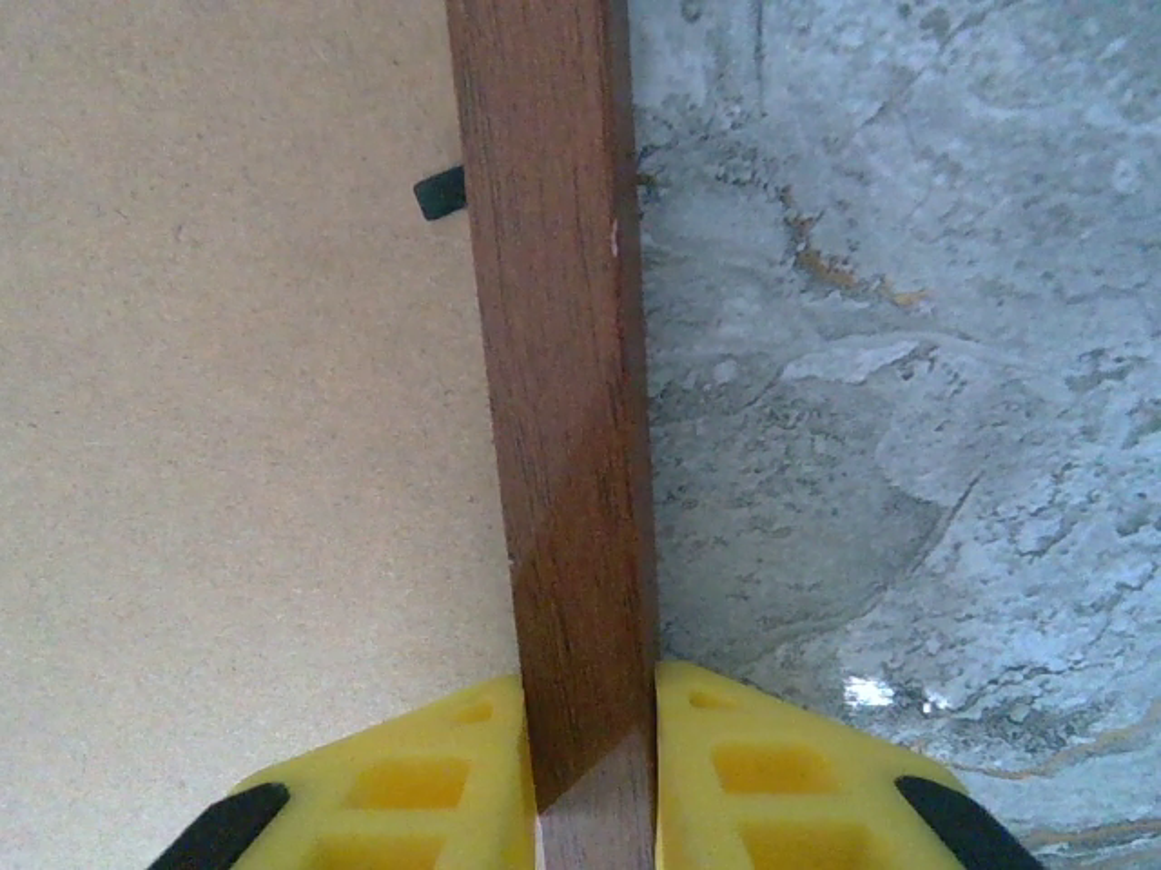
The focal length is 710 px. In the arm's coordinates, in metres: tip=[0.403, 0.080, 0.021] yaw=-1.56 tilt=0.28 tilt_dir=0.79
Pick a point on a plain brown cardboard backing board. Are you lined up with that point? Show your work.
Plain brown cardboard backing board: at (251, 542)
Where the gripper would land: (590, 703)
Error right in the picture ~ -0.052 m
Error up in the picture ~ 0.018 m
Picture right, in the arm's axes = (cos(yaw), sin(yaw)) = (cos(-1.56), sin(-1.56)) = (0.011, -1.000)
Picture up, in the arm's axes = (-sin(yaw), cos(yaw)) = (1.000, 0.011)
Move = error right * picture right + error up * picture up = -0.052 * (0.011, -1.000) + 0.018 * (1.000, 0.011) = (0.017, 0.052) m
New position = tip + move = (0.403, 0.080) + (0.017, 0.052) = (0.420, 0.132) m
Length of the move = sqrt(0.017**2 + 0.052**2) = 0.055 m
Lined up (within 0.02 m)? 0.055 >= 0.02, so no
